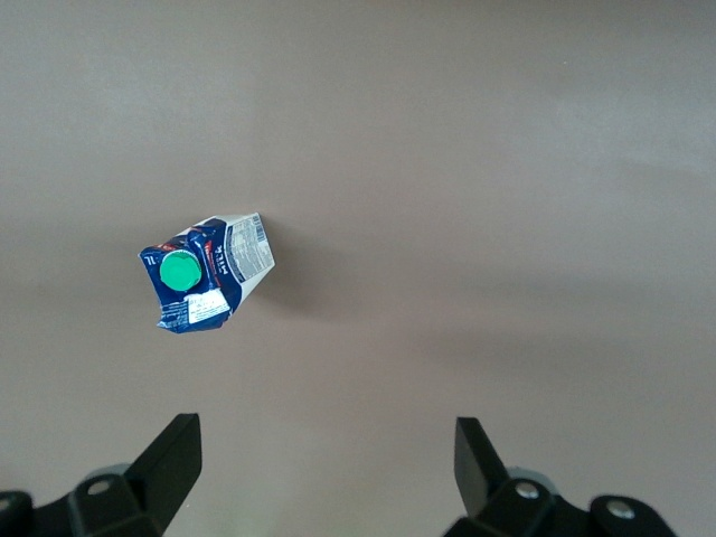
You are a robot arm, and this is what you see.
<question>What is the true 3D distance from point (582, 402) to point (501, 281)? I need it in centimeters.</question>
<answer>About 21.4 centimeters.</answer>
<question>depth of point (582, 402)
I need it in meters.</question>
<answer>Maybe 0.596 meters.</answer>
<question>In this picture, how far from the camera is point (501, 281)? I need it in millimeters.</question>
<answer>It's roughly 557 millimeters from the lens.</answer>
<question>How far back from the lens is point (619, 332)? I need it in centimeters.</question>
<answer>About 57.3 centimeters.</answer>
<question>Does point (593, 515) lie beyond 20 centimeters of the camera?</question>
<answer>no</answer>
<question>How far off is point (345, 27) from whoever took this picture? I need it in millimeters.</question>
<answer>Maybe 488 millimeters.</answer>
